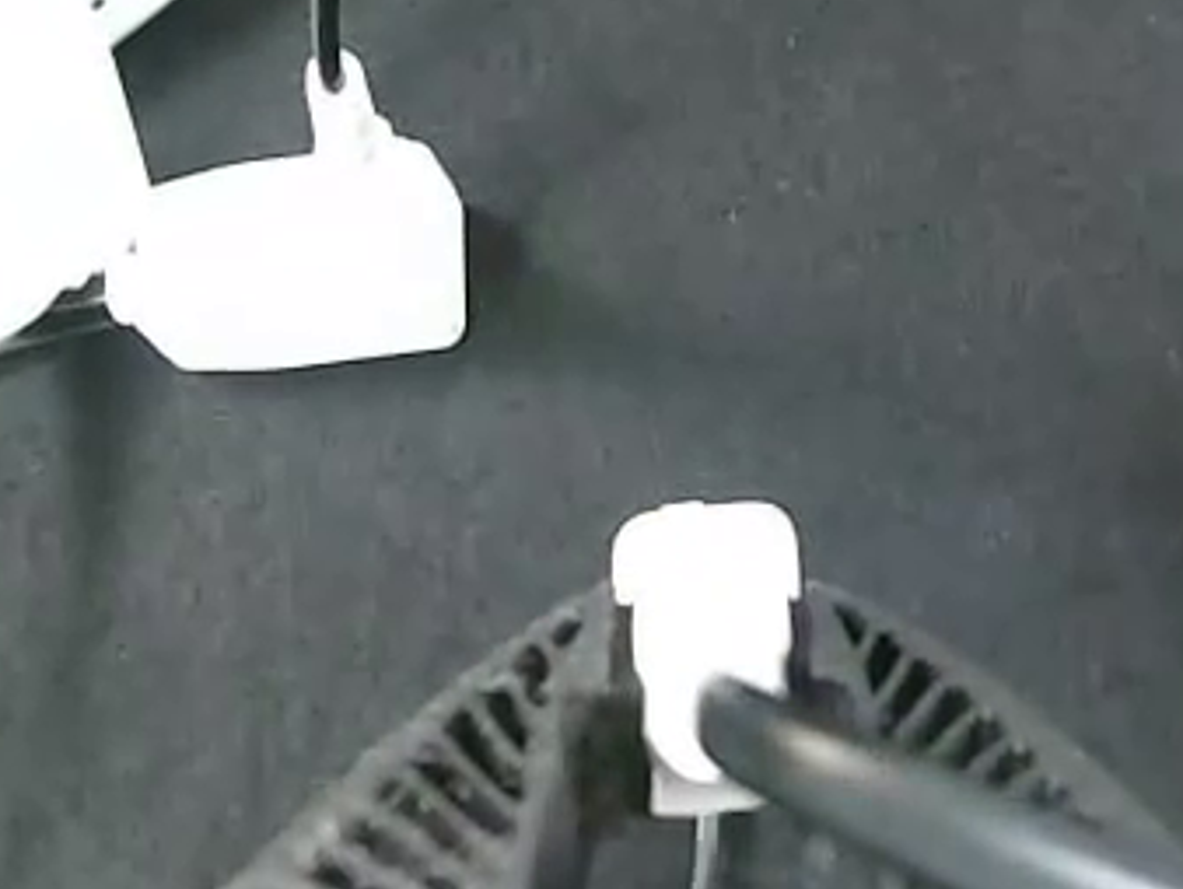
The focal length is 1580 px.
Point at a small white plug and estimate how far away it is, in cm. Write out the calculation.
Location: (320, 257)
Endpoints: (223, 168), (370, 360)
Size in the image = √((370 − 223)² + (360 − 168)²) = 242 px
Actual size ≈ 3.7 cm
Depth = focal length × actual size / size in the image = 1580 × 3.7 / 242 = 24.2 cm
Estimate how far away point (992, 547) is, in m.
0.236
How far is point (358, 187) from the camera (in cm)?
23.8
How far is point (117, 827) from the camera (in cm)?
23.3
